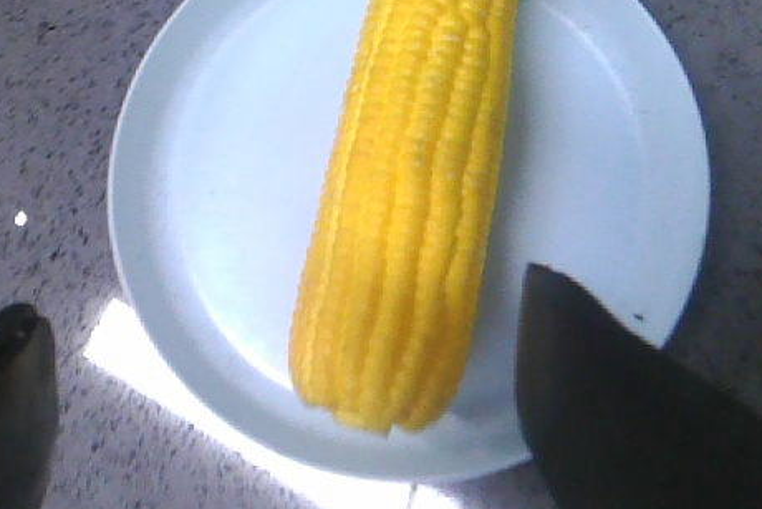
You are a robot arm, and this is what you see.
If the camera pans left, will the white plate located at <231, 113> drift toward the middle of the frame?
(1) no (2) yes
(2) yes
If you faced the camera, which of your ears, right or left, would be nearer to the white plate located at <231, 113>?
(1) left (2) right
(2) right
